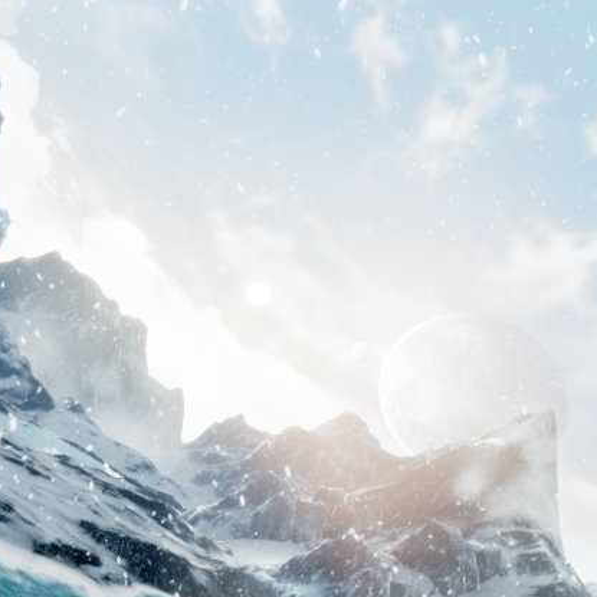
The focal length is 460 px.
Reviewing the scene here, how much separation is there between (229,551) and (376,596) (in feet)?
37.4

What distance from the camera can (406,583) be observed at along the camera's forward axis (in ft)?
96.7

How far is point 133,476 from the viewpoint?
5563 centimetres

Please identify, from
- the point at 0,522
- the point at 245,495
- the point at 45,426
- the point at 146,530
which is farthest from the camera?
the point at 45,426

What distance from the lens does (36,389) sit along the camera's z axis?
5768 cm

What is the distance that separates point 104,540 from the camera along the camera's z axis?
53.8ft

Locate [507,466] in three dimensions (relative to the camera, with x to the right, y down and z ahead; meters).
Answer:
(24.51, 19.89, 51.87)

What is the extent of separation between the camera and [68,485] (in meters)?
22.8

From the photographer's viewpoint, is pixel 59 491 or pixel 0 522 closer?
pixel 0 522

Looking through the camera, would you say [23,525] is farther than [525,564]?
No

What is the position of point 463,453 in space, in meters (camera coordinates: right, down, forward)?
(20.27, 19.15, 54.29)

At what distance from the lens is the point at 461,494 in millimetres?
49081

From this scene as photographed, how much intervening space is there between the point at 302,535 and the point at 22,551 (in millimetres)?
32217

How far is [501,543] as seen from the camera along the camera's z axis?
1490 inches

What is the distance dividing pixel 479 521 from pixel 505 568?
9352 millimetres

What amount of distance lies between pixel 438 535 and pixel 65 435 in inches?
1740

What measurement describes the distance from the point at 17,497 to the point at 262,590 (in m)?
13.7

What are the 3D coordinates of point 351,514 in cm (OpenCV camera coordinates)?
(536, 2155, 4395)

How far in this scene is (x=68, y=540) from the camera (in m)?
13.7

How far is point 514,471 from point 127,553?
47.6 m

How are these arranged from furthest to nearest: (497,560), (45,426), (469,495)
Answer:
(45,426)
(469,495)
(497,560)

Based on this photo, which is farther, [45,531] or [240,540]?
[240,540]

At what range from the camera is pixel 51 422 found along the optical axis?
2190 inches
